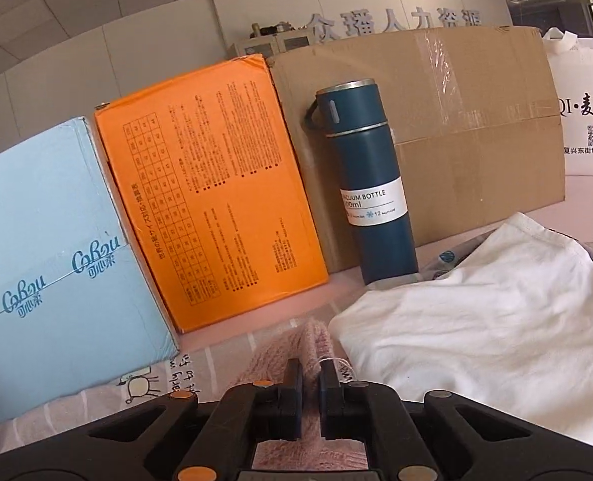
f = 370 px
1. What's the distance to the spot at 316,278 from the camera position?
Around 17.7in.
2. For this photo, is the spot at 285,322 or the spot at 164,24 closer to the camera?
The spot at 285,322.
3. distance camera the spot at 13,433
Around 10.3in.
4. Who is nearer to the camera, the spot at 274,98 or the spot at 373,10?
The spot at 274,98.
